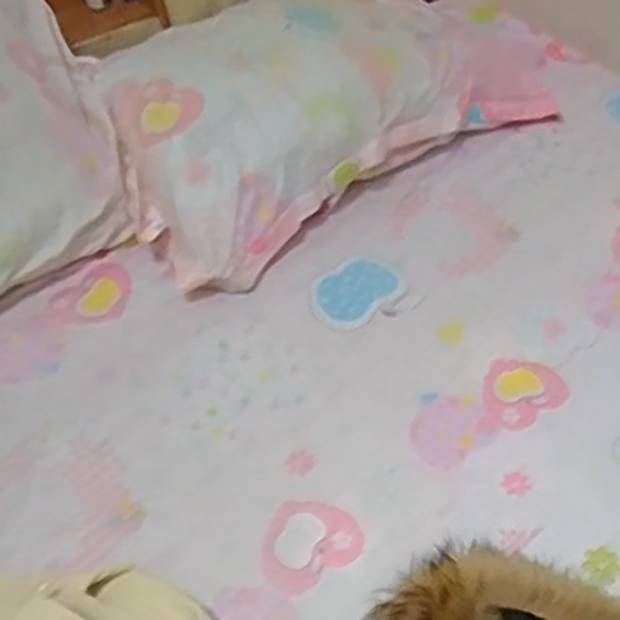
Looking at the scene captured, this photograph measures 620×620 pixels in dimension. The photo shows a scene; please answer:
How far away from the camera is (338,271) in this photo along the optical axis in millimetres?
1061

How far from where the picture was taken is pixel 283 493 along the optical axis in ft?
2.698

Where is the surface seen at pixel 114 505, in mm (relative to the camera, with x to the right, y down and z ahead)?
(-200, 204, 835)

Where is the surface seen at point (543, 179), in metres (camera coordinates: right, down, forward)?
(0.355, -0.197, 1.194)

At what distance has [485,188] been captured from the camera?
3.894 ft

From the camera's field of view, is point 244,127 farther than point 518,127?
No

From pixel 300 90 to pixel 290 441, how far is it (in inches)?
19.16

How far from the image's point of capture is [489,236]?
1.083 m

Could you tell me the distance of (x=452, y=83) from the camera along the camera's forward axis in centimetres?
119.5

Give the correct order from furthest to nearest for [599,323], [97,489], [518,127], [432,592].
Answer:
[518,127], [599,323], [97,489], [432,592]

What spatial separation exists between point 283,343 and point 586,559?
43.3 centimetres

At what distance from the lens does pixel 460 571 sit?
63.7 centimetres

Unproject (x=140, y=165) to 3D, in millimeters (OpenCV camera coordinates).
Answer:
(-210, -178, 1074)

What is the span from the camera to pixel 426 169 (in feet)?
4.038

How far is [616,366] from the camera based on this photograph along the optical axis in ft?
2.963

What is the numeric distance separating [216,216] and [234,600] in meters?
0.483

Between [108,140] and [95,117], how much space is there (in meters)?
0.098

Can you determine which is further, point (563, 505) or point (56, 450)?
point (56, 450)

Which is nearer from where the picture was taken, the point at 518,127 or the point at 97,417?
the point at 97,417

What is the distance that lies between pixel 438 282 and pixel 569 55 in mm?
684

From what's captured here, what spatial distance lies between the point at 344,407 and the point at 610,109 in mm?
752

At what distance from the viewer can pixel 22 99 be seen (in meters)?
1.007

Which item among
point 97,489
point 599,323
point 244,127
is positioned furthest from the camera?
point 244,127
